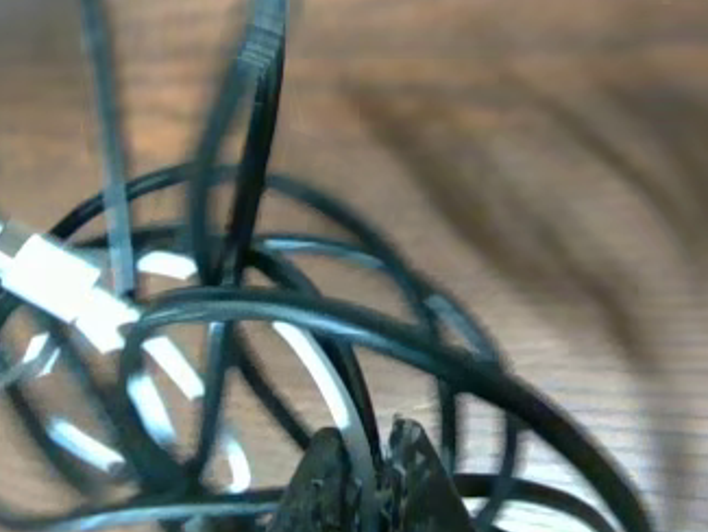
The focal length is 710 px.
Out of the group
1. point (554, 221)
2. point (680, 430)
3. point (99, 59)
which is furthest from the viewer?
point (99, 59)

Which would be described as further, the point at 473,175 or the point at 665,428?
the point at 473,175

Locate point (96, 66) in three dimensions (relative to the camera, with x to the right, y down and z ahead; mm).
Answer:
(-119, -93, 325)

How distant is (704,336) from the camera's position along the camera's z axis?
19.5 centimetres

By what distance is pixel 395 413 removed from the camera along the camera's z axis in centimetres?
23.2

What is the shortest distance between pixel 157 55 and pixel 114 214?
73mm

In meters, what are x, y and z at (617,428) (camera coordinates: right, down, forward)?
(0.075, 0.046, 0.202)

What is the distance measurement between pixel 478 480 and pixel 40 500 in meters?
0.20

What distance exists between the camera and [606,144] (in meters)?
0.21

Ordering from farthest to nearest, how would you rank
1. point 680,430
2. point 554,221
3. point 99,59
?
point 99,59 > point 554,221 > point 680,430

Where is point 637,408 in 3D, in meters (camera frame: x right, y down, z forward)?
(0.080, 0.040, 0.200)

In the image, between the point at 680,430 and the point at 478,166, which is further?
the point at 478,166

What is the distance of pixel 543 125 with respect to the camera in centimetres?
22.3

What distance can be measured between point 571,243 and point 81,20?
255 millimetres

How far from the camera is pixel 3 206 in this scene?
34.3 cm

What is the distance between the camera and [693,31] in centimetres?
20.6

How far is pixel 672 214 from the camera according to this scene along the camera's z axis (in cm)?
20.2

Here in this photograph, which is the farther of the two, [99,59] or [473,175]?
[99,59]

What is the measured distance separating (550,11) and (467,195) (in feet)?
0.21

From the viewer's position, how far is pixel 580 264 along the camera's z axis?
21.3 centimetres

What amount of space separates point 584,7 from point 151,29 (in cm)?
18.8

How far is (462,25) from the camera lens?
0.24 metres

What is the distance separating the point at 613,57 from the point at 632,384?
9.9cm
